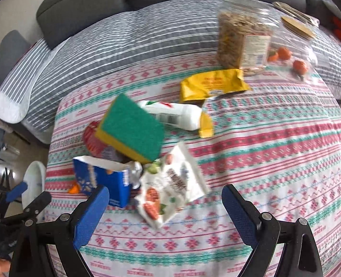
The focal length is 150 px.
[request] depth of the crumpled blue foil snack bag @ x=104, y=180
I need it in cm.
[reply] 16.9 centimetres
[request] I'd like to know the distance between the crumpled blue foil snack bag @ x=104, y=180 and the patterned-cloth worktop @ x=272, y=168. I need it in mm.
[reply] 227 millimetres
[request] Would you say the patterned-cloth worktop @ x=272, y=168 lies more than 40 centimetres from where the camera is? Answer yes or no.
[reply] No
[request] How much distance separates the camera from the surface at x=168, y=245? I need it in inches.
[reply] 6.1 inches
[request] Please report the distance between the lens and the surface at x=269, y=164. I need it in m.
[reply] 0.170 metres
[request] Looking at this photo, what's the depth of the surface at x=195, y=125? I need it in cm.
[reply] 19.6 centimetres
